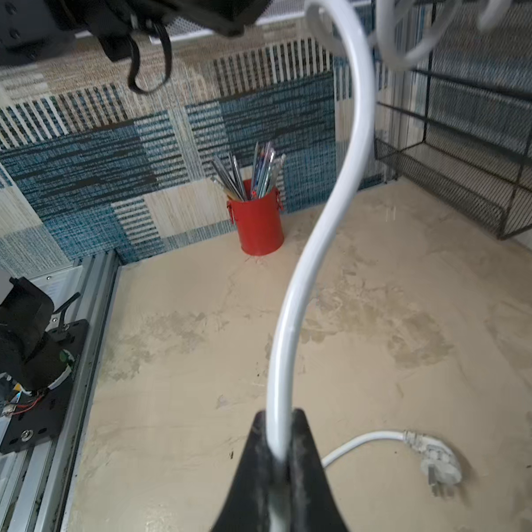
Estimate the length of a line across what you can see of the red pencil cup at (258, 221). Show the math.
Actual size ≈ 10.9 cm
Edges: (253, 200), (267, 254)
Size in the image = √((267 - 253)² + (254 - 200)²) = 56 px
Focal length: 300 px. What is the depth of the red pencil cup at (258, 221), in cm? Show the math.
Depth = focal length × actual size / size in the image = 300 × 10.9 / 56 = 58.4 cm
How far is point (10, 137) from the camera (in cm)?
55.2
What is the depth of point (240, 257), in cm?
61.4
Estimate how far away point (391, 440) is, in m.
0.323
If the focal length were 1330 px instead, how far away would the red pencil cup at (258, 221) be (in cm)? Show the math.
Depth = focal length × actual size / size in the image = 1330 × 10.9 / 56 = 258.9 cm
